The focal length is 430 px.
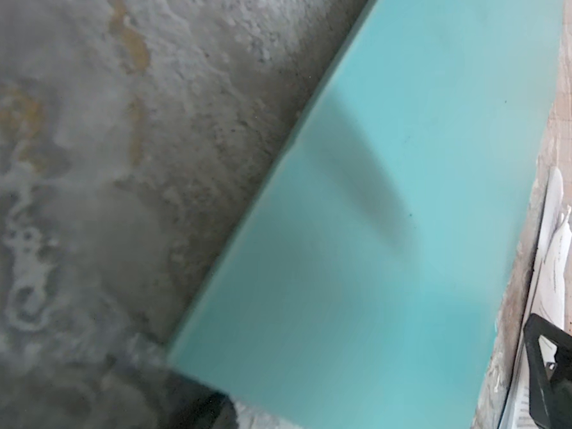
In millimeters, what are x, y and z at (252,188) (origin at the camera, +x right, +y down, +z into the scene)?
(-7, -6, 104)

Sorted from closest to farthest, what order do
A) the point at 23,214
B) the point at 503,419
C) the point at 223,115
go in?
the point at 23,214 < the point at 223,115 < the point at 503,419

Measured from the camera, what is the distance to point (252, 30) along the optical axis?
0.10m

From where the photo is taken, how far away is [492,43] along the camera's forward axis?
0.18 m

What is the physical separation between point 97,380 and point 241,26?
6.7 centimetres

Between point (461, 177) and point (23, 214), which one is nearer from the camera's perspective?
point (23, 214)

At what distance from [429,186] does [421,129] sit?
0.072 ft

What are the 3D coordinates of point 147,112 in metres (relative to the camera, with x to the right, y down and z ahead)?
(-0.023, -0.017, 0.083)

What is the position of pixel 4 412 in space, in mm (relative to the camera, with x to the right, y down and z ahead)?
(-39, 26, 77)

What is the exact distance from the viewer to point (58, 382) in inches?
3.21

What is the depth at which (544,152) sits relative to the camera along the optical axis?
1.135 feet

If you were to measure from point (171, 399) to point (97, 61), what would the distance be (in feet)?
0.20

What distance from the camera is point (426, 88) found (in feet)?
0.46

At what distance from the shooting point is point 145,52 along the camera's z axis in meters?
0.08

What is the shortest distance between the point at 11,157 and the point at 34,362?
0.096ft

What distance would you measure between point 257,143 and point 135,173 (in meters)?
0.03

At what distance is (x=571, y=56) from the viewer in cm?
40.3

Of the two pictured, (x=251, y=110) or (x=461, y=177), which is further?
(x=461, y=177)

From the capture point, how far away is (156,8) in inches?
3.18

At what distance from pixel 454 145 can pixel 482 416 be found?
0.20 meters

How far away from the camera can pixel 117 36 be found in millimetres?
77

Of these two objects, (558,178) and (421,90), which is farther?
(558,178)

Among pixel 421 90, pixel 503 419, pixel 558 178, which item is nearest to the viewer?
pixel 421 90
